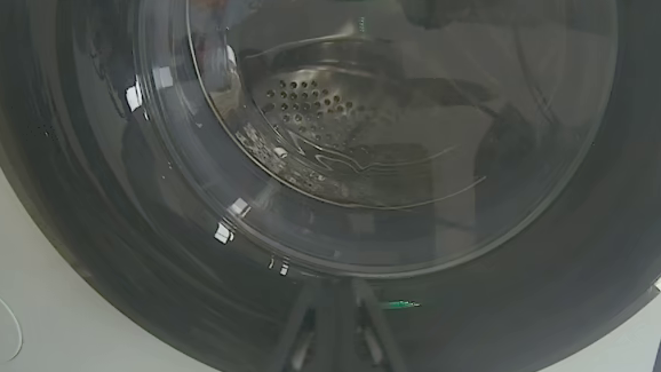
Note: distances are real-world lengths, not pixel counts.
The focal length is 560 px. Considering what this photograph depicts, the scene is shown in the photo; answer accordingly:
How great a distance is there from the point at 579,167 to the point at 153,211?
291 millimetres

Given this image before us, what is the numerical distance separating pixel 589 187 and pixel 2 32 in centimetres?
37.9

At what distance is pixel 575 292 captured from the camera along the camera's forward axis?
377 mm

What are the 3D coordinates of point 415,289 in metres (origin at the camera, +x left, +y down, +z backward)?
(-0.064, 0.077, -0.406)

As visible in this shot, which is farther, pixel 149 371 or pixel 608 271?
pixel 149 371

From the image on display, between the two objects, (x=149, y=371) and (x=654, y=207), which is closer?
(x=654, y=207)

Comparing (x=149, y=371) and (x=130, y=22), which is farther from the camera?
(x=149, y=371)

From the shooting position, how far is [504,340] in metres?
0.396

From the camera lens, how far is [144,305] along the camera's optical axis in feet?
1.333

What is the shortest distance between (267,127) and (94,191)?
12.5 cm

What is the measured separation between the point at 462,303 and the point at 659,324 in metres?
0.169

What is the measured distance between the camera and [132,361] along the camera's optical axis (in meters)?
0.503

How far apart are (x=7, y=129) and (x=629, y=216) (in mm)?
407

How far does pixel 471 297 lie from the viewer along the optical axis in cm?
40.0

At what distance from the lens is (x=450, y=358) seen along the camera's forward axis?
0.405 m

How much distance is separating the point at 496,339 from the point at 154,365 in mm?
307

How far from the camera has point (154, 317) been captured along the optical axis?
41.0 centimetres

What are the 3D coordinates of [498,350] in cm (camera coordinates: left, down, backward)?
(-12.5, 12.2, -39.7)

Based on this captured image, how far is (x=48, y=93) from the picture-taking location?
0.361 meters

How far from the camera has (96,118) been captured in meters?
0.373

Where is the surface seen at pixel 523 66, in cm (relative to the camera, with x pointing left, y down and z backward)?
(-12.3, -7.5, -35.4)
